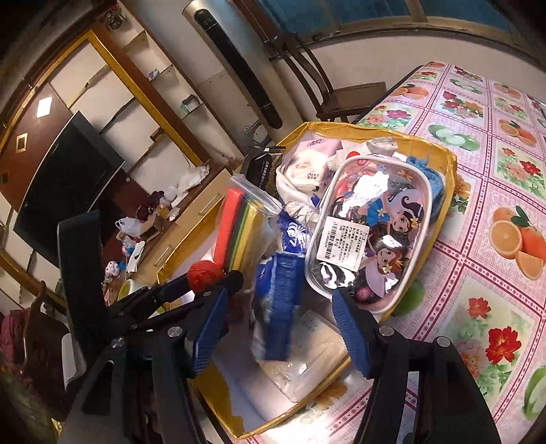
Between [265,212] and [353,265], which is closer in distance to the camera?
[353,265]

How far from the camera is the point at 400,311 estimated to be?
0.144 m

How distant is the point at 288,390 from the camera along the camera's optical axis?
4.88 inches

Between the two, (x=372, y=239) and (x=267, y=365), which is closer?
(x=372, y=239)

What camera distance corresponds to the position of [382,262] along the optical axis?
0.363 ft

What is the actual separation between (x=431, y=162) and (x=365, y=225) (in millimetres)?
147

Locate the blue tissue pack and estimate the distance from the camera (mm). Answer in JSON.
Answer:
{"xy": [280, 304], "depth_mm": 139}

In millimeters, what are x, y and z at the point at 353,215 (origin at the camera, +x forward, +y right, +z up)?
(121, 45, 12)

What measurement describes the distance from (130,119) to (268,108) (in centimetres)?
123.2

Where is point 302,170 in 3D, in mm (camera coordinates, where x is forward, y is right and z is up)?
(210, 25, 67)

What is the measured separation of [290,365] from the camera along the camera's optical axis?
0.134 metres

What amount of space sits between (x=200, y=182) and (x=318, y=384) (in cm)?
169.7

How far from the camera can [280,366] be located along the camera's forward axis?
137 mm

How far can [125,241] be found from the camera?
5.114 feet

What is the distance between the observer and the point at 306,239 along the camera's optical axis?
0.548 feet

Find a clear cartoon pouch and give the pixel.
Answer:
(372, 232)

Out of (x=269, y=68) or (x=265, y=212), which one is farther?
(x=269, y=68)

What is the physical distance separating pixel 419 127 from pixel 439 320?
0.273m

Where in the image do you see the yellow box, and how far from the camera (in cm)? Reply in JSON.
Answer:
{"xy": [447, 164], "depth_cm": 14.7}

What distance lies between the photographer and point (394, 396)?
0.041 meters
